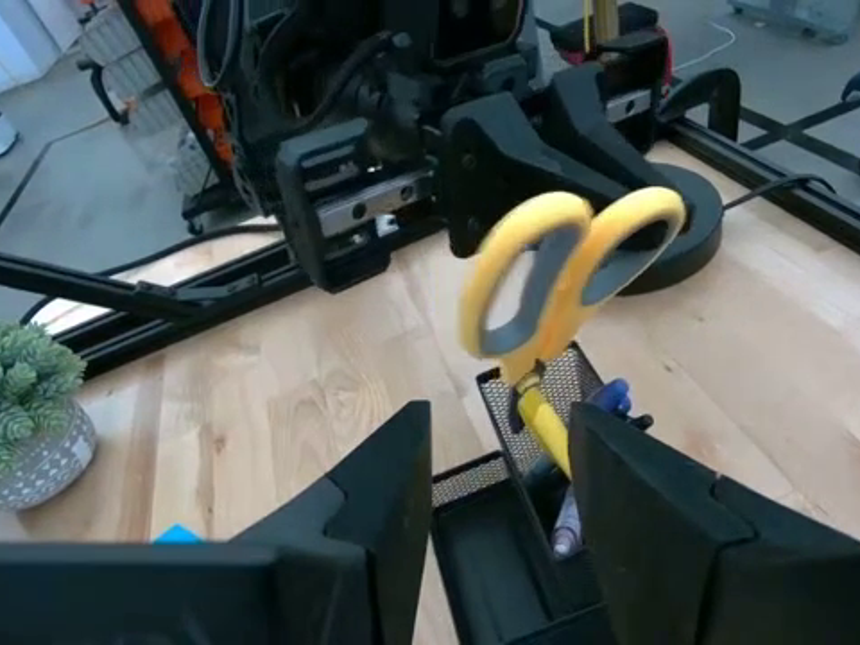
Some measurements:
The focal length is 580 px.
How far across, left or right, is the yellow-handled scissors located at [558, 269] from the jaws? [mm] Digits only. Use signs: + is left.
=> -24
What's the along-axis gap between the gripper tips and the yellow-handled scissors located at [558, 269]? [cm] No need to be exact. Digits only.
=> 7
